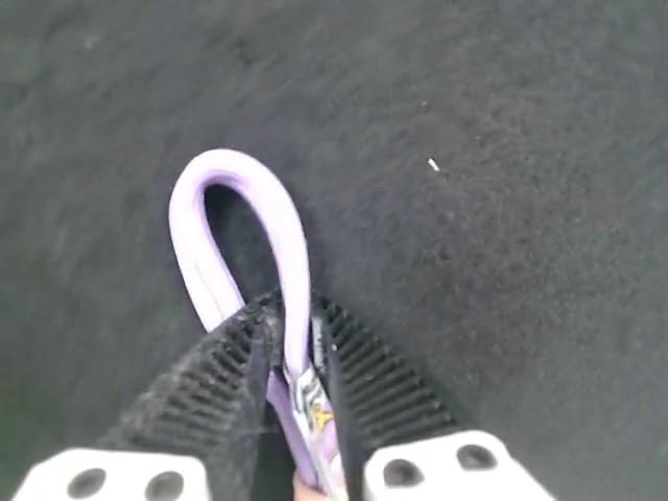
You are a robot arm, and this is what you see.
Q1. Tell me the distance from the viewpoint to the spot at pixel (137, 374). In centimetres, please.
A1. 13.6 centimeters

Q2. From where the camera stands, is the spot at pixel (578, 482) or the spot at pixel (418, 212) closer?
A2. the spot at pixel (418, 212)

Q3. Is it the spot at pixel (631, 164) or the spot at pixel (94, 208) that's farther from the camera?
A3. the spot at pixel (631, 164)

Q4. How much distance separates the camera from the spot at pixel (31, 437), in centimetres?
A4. 13.2 centimeters

